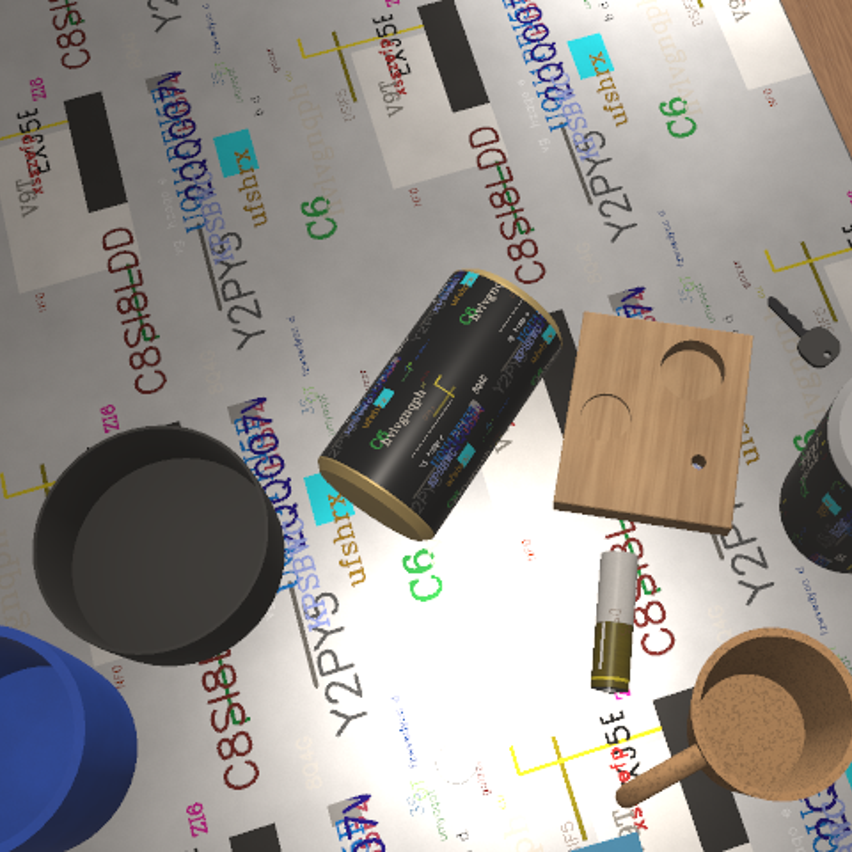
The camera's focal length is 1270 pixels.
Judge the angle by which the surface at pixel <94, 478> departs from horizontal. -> 88°
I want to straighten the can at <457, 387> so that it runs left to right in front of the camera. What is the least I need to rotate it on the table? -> 56°
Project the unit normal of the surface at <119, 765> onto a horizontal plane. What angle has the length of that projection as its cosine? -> 3°
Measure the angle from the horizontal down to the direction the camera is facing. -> 70°
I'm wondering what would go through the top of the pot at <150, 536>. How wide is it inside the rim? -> 4.1 in
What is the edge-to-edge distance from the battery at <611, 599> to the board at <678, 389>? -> 0.8 in
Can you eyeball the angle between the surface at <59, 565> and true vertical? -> 2°
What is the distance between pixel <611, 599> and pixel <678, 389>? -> 4.7 in
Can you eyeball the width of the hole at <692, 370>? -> 1.3 in
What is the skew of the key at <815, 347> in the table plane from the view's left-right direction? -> 51°
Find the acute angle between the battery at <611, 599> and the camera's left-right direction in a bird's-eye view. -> 83°
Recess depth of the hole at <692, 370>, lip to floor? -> 0.5 in
